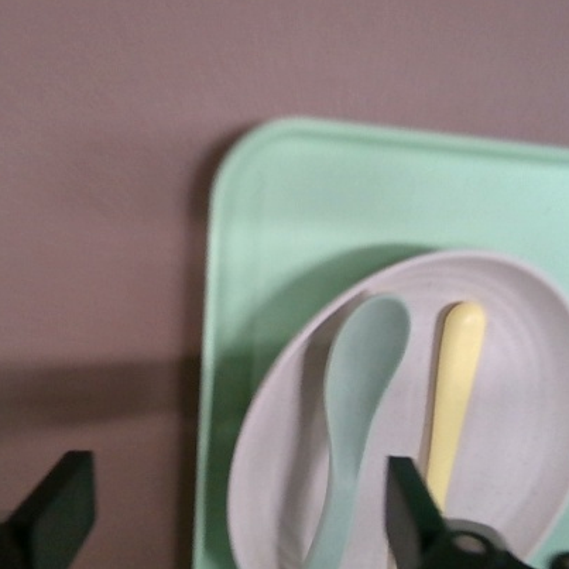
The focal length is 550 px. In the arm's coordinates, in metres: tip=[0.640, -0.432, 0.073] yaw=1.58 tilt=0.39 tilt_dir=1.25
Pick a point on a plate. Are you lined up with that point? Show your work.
Plate: pixel (525, 404)
Spot straight below the gripper: (187, 398)
Error right in the image: about 0.180 m
Error up in the image: about -0.032 m
Image right, in the arm's axes = (cos(yaw), sin(yaw)) = (cos(1.58), sin(1.58)) = (-0.009, 1.000)
Image up, in the arm's axes = (-sin(yaw), cos(yaw)) = (-1.000, -0.009)
Move = error right * image right + error up * image up = 0.180 * (-0.009, 1.000) + (-0.032) * (-1.000, -0.009) = (0.030, 0.180) m
Goal = tip + move = (0.640, -0.432) + (0.030, 0.180) = (0.670, -0.252) m
Distance to move = sqrt(0.030^2 + 0.180^2) = 0.182 m
Lined up (within 0.02 m)? 0.182 >= 0.02, so no
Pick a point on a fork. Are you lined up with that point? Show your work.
Fork: pixel (453, 391)
Spot straight below the gripper: (187, 398)
Error right in the image: about 0.129 m
Error up in the image: about -0.014 m
Image right, in the arm's axes = (cos(yaw), sin(yaw)) = (cos(1.58), sin(1.58)) = (-0.009, 1.000)
Image up, in the arm's axes = (-sin(yaw), cos(yaw)) = (-1.000, -0.009)
Move = error right * image right + error up * image up = 0.129 * (-0.009, 1.000) + (-0.014) * (-1.000, -0.009) = (0.013, 0.129) m
Goal = tip + move = (0.640, -0.432) + (0.013, 0.129) = (0.653, -0.303) m
Distance to move = sqrt(0.013^2 + 0.129^2) = 0.130 m
Lined up (within 0.02 m)? 0.130 >= 0.02, so no
